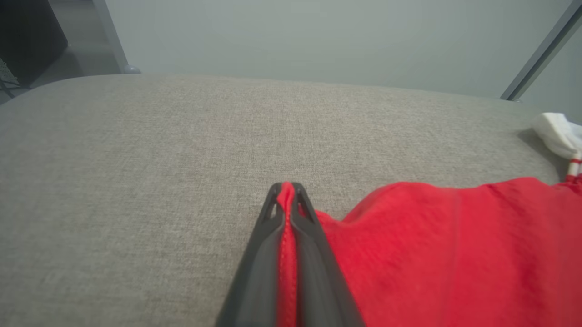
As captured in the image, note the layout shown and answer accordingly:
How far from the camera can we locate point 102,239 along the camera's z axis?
4.22 inches

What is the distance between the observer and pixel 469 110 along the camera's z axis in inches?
9.35

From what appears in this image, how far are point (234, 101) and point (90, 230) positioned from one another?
5.77 inches

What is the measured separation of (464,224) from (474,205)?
0.062 feet

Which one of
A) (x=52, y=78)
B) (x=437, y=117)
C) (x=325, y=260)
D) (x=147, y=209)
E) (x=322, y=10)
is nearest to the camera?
(x=325, y=260)

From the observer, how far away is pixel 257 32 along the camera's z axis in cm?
46.8

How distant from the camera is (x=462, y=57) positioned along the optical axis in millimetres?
510

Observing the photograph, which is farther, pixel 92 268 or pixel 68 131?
pixel 68 131

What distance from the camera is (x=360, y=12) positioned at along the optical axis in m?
0.44

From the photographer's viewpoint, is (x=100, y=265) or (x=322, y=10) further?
(x=322, y=10)

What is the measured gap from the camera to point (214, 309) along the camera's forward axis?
91mm

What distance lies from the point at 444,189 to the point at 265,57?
0.49 m

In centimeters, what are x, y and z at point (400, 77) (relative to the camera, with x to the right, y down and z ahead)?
(27.0, -23.9, 54.3)

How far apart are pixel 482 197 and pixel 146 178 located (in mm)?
213

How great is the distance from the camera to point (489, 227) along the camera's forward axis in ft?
0.41

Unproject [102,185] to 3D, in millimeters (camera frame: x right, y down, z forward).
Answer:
(-115, 7, 130)

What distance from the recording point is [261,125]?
0.18 metres
